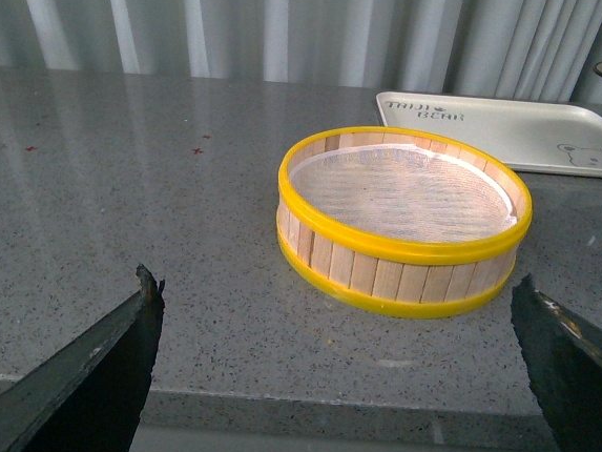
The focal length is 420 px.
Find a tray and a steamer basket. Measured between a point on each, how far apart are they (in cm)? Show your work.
Tray: at (592, 141), depth ~ 64.2 cm
Steamer basket: at (381, 268), depth ~ 29.6 cm
Offset across the image ~ 42.4 cm
Depth offset = 64.2 - 29.6 = 34.6 cm
Straight-line distance = sqrt(offset across the image**2 + depth offset**2) = sqrt(42.4**2 + 34.6**2) = 54.7 cm
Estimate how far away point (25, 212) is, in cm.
40.8
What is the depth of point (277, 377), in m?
0.266
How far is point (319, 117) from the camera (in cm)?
67.8
